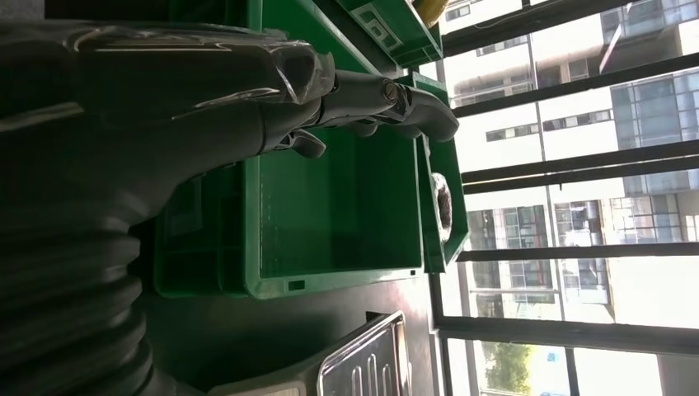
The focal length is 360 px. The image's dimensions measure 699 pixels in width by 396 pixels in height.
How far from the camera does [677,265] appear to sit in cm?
182.4

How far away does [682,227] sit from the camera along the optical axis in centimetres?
187.8

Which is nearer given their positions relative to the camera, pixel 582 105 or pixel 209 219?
pixel 209 219

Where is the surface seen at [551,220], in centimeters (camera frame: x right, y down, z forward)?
(122.1, 11.8, 216.2)

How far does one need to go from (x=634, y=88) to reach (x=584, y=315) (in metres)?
1.35

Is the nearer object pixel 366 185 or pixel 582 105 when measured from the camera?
pixel 366 185

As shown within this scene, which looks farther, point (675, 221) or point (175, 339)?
point (675, 221)

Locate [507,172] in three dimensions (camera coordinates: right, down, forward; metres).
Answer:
(1.015, -0.192, 2.310)

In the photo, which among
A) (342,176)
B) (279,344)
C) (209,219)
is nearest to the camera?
(209,219)

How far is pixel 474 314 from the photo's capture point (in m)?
2.32

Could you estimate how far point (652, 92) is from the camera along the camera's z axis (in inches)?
79.50

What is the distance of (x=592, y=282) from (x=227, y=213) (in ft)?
7.63

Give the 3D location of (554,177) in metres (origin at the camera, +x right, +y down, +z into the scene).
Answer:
(1.251, -0.146, 2.178)

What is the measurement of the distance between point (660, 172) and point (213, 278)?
245.9 centimetres

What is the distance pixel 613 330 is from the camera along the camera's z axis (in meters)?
1.77

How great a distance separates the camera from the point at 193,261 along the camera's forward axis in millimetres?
267

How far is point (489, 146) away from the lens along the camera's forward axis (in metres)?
2.42

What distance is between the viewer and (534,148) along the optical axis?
2.28 m

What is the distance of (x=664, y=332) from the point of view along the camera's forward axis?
1.64m

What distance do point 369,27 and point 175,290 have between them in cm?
65.7

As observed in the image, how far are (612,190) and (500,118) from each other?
797 millimetres

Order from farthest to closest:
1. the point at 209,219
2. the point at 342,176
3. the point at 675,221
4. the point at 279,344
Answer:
the point at 675,221
the point at 342,176
the point at 279,344
the point at 209,219

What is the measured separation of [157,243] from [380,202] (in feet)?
1.22
